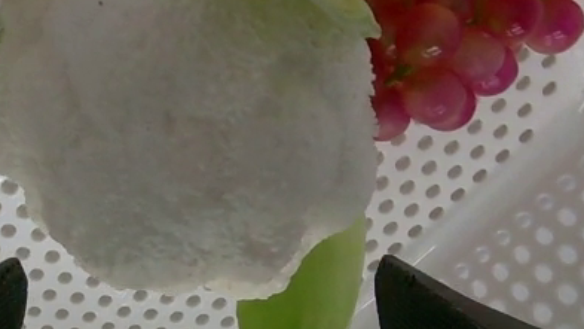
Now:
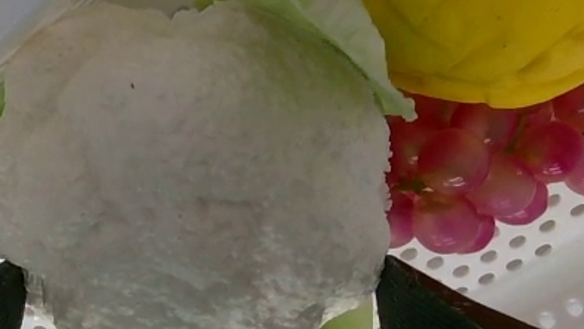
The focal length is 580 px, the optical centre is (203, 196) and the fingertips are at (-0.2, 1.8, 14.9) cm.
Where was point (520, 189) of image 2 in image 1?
[491, 51]
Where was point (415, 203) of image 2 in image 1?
[400, 89]
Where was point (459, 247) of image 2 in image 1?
[450, 116]
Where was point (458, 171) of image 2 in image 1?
[433, 40]
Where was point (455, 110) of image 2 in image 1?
out of view
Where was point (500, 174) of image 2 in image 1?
[469, 41]
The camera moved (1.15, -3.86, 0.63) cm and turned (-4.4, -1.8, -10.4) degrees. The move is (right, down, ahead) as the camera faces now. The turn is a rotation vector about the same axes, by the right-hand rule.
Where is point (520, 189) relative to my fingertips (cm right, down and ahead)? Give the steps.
In image 1: (491, 51)
Lens distortion: small
Corrected for the turn = (491, 51) rotated by (4.4, 1.8, 10.4) degrees = (546, 59)
Parallax in y = 59 - 189 = -130 px
Pixels from centre = 59 - 196 = -137 px
Depth = (focal length · move down - pixels from centre · move ahead) / parallax = (580 · (-3.86) - (-137) · 0.63) / (-130) = (-2238.8 - (-86.31)) / (-130) = -2152.49 / (-130) = 16.6 cm
Right of the camera = (x - centre x) · depth / focal length = (520 - 203) · 16.6 / 580 = 9.1 cm
Down from the camera = (y - centre y) · depth / focal length = (189 - 196) · 16.6 / 580 = -0.2 cm
Offset = (right, down, depth) - fingertips = (9.1, -0.2, 16.6) - (-0.2, 1.8, 14.9) = (9.3, -2.0, 1.7) cm
Would closing now pinch that exact spot? no
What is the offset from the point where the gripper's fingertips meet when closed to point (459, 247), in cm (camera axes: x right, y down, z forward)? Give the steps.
In image 1: (450, 116)
Lens distortion: small
Corrected for the turn = (450, 116) rotated by (4.4, 1.8, 10.4) degrees = (489, 118)
Parallax in y = 118 - 247 = -129 px
Pixels from centre = 118 - 196 = -78 px
Depth = (focal length · move down - pixels from centre · move ahead) / parallax = (580 · (-3.86) - (-78) · 0.63) / (-129) = (-2238.8 - (-49.14)) / (-129) = -2189.66 / (-129) = 17.0 cm
Right of the camera = (x - centre x) · depth / focal length = (459 - 203) · 17.0 / 580 = 7.5 cm
Down from the camera = (y - centre y) · depth / focal length = (247 - 196) · 17.0 / 580 = 1.5 cm
Offset = (right, down, depth) - fingertips = (7.5, 1.5, 17.0) - (-0.2, 1.8, 14.9) = (7.7, -0.3, 2.1) cm
Would closing now pinch that exact spot? no
